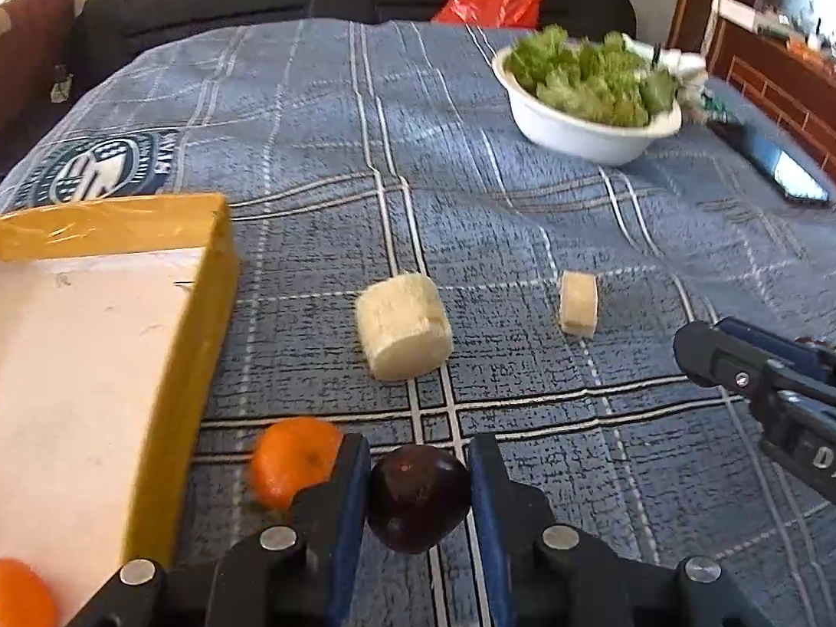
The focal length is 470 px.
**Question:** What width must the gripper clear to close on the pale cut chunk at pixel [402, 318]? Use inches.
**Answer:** 1.4

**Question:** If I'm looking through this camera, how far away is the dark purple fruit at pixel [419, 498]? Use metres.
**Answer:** 0.106

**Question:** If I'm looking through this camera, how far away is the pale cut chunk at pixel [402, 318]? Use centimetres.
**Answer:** 18.0

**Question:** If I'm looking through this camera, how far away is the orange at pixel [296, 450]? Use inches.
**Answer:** 5.5

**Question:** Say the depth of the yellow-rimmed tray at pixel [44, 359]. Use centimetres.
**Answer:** 18.4

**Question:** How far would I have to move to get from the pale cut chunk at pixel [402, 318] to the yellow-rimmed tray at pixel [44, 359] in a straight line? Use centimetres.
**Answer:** 18.6

